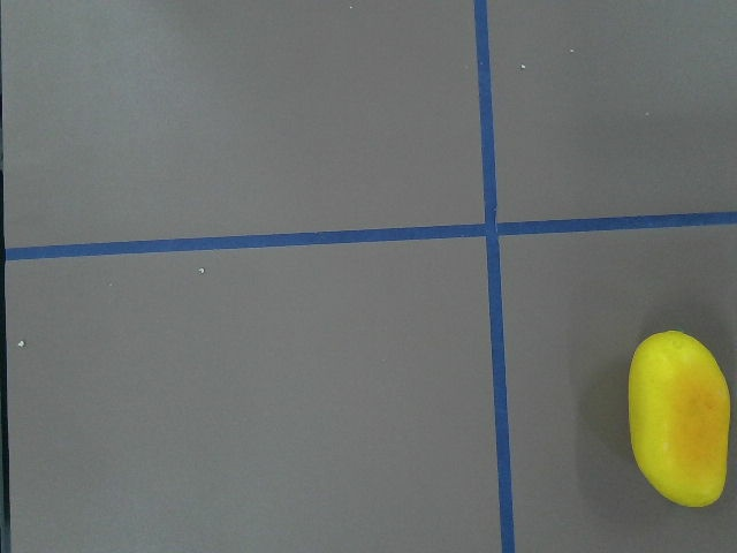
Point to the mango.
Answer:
(679,417)

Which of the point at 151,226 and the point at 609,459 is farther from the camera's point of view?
the point at 151,226

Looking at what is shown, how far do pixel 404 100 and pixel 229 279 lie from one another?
201mm

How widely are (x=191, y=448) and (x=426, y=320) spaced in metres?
0.214

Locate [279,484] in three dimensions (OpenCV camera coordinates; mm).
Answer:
(-71, 163, 424)

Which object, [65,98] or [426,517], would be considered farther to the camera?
[65,98]

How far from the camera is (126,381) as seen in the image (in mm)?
434

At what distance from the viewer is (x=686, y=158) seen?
0.412 meters

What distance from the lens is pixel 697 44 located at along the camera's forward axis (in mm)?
414

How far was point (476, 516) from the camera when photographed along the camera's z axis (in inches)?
16.29

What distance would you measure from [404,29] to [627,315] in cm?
28.5

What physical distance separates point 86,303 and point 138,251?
6.1 centimetres

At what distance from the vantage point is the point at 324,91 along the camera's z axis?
1.414ft

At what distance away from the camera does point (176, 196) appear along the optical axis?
436mm

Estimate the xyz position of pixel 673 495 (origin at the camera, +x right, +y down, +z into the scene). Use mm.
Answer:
(212, 151, 370)

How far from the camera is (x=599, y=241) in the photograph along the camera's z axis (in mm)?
415

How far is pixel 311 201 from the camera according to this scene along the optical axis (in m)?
0.429

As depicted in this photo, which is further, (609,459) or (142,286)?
(142,286)
